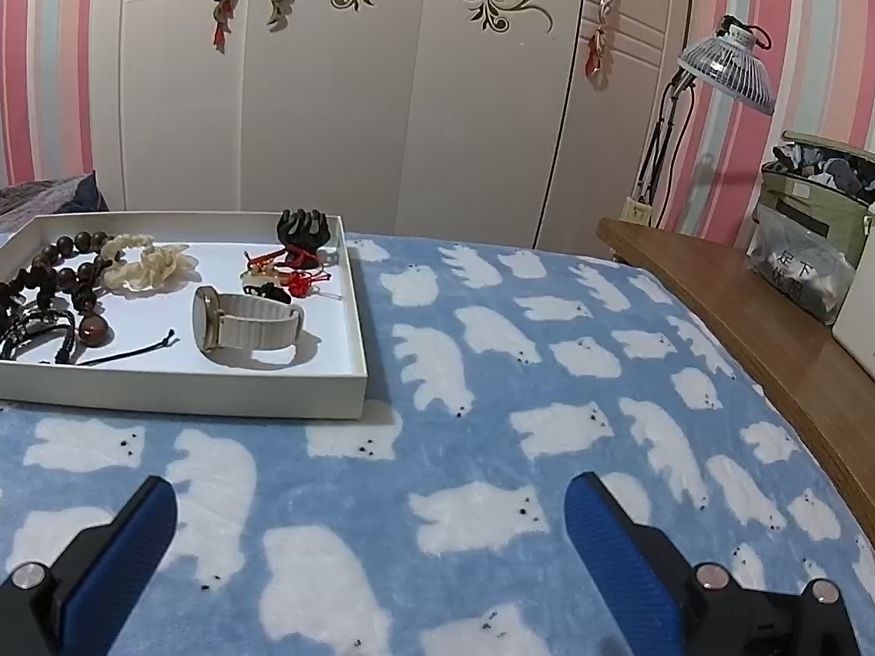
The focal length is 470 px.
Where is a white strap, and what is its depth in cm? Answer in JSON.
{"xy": [253, 323], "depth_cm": 29.1}
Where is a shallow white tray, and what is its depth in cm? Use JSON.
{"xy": [317, 379], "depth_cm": 25.9}
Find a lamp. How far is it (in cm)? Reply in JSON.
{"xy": [723, 59], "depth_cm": 51.6}
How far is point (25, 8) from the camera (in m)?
1.11
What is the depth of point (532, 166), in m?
1.15
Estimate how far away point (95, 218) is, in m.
0.41
